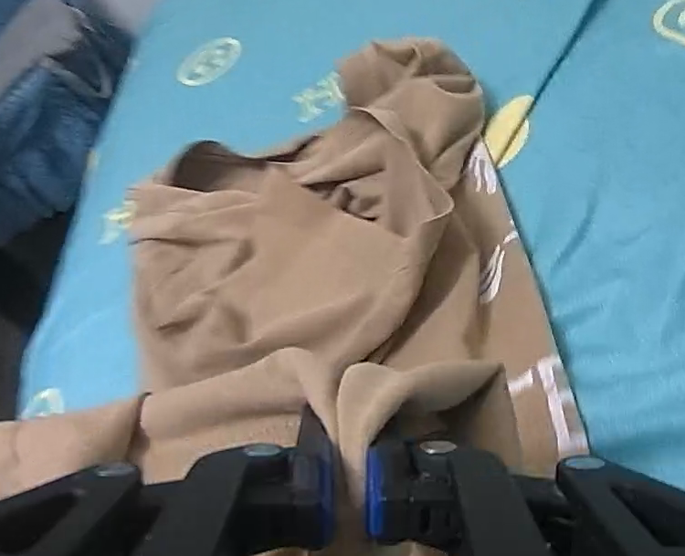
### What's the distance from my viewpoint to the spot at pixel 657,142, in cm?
Looks like 34.8 centimetres.

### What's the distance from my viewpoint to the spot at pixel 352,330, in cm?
Looks like 31.9 centimetres.

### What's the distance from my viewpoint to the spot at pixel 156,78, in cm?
Looks like 73.4 centimetres.

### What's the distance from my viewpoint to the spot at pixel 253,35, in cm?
Looks like 66.7 centimetres.

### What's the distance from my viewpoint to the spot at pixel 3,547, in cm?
Looks like 7.2 centimetres.

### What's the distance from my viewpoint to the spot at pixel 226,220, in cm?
Looks like 40.4 centimetres.

